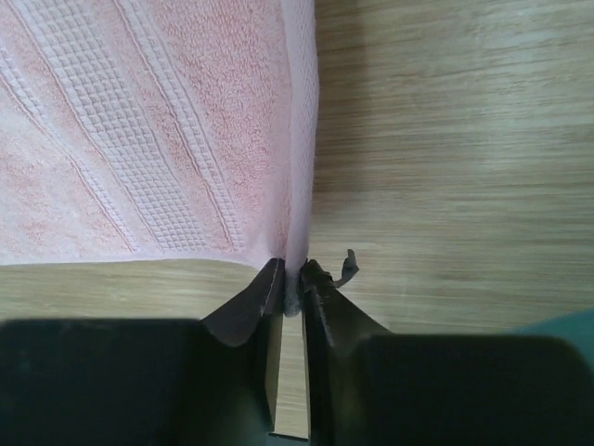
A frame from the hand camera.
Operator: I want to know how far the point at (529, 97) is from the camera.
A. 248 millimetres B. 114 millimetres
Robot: B
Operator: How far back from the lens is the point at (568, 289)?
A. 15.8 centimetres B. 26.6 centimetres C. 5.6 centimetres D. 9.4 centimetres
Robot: A
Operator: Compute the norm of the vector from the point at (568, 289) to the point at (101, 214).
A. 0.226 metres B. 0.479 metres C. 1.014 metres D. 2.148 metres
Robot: A
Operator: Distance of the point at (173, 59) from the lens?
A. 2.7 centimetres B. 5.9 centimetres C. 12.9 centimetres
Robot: C
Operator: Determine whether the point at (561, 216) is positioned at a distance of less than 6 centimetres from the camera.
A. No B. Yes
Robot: A
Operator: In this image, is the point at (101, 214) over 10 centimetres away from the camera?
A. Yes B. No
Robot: A
